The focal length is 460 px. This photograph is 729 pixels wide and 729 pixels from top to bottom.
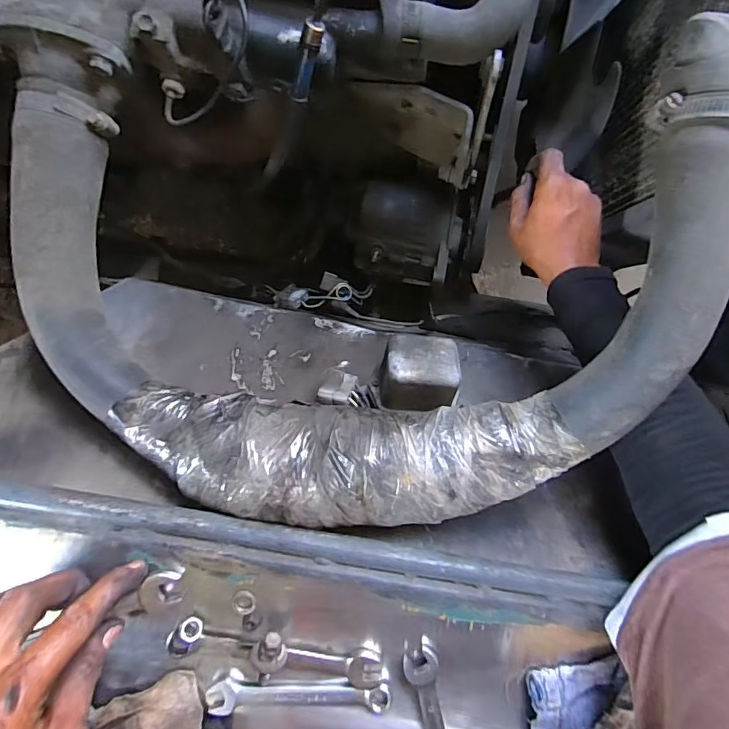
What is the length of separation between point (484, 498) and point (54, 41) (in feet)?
1.449

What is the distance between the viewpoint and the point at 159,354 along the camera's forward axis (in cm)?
46.7

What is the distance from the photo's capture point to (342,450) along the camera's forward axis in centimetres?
33.0

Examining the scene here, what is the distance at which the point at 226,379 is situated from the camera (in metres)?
0.458

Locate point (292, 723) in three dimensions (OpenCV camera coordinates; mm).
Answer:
(-48, 252, 362)

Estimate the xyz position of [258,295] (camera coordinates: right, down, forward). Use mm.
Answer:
(-123, -86, 562)

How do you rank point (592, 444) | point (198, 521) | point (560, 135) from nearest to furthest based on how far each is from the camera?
point (592, 444), point (198, 521), point (560, 135)

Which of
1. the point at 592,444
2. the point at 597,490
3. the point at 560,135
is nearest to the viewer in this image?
the point at 592,444

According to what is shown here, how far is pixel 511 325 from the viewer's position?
2.002ft

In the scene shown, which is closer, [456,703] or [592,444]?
[592,444]

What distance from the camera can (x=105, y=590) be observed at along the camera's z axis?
31.7cm

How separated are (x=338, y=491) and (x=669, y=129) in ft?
0.996

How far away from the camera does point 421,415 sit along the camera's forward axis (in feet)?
1.142

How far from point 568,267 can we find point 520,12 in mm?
209

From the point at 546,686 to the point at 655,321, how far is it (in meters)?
0.264

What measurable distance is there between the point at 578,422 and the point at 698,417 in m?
0.099

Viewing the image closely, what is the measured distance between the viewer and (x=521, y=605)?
33.5 centimetres

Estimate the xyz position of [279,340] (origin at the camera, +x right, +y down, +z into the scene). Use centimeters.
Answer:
(-8.5, -2.7, 49.1)

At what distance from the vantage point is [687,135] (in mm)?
231

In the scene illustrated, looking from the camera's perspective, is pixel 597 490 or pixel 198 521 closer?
pixel 198 521

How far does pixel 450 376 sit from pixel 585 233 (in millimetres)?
185

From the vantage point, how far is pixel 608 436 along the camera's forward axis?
296 millimetres
